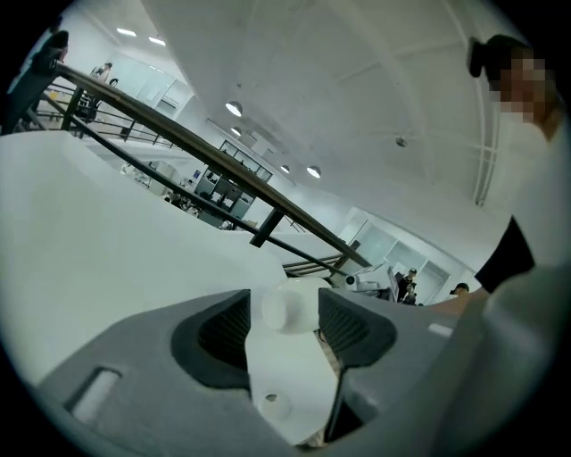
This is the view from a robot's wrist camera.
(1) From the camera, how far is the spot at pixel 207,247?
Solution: Around 37.2 cm.
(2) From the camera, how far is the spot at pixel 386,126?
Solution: Around 187.0 cm.
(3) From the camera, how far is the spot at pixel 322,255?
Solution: Around 329.9 cm.
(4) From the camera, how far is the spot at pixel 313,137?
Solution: Around 371.3 cm.
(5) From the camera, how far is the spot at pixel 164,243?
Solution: Around 26.5 cm.
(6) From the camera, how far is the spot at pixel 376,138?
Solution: Around 228.3 cm.
